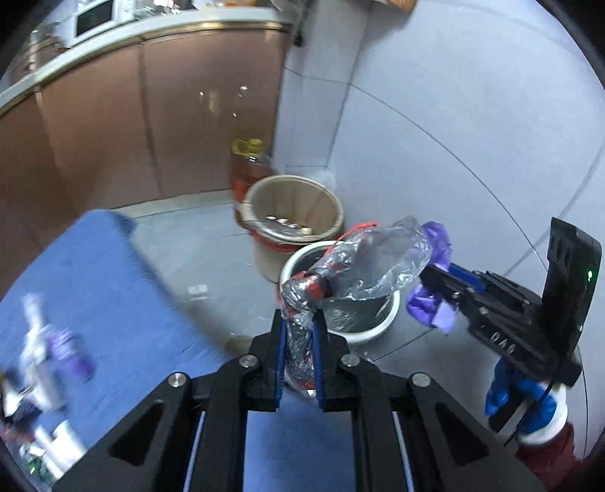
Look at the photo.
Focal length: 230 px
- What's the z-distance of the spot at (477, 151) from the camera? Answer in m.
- 0.25 m
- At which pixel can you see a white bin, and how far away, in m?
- (378, 329), 0.39 m
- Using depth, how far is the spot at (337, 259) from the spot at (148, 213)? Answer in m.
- 1.02 m
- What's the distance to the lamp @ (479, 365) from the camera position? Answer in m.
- No lamp in this image
